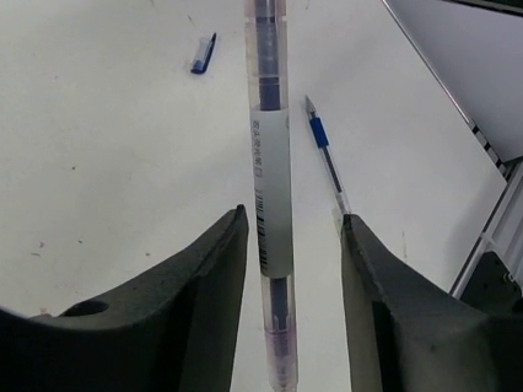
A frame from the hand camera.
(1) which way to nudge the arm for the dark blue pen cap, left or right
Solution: Left
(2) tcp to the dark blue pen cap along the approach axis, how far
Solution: About 26.3 centimeters
